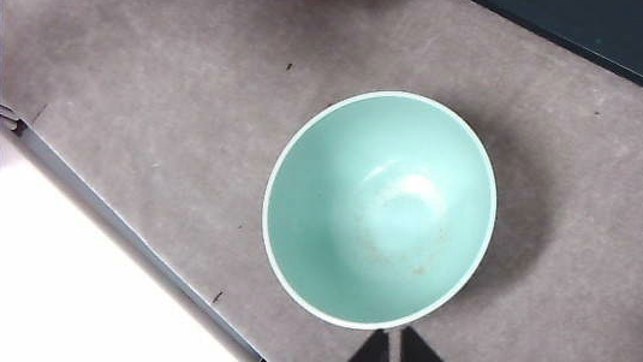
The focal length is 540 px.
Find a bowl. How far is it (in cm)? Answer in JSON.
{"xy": [379, 207], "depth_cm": 32.0}
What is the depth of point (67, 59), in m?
0.43
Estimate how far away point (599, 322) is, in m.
0.28
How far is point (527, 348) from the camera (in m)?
0.28
